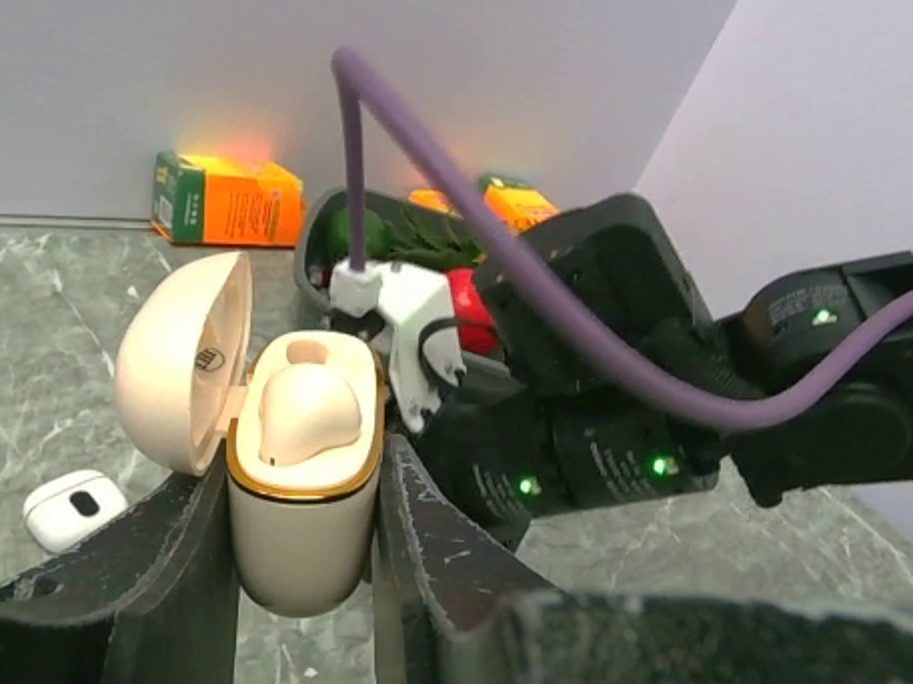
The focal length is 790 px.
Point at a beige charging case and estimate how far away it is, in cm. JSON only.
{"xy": [299, 423], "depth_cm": 10.9}
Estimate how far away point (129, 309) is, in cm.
62.8
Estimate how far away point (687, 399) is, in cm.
24.6
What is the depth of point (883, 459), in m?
0.250
